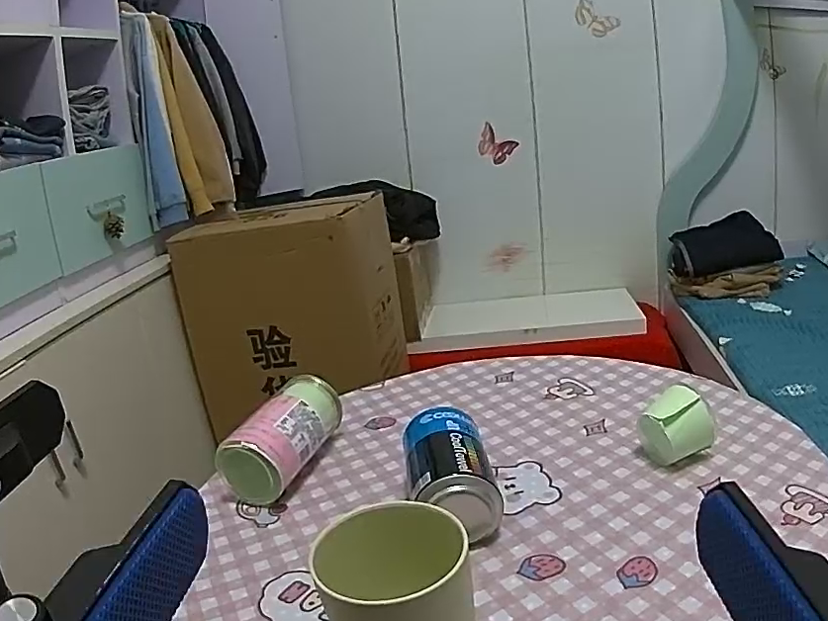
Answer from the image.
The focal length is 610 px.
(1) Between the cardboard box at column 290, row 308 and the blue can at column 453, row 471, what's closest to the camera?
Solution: The blue can
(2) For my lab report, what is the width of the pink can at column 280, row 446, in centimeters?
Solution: ~6.7 cm
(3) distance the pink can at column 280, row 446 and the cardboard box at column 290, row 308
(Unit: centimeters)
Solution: ~81.5 cm
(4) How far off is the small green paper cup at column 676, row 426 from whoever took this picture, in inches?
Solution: ~18.3 in
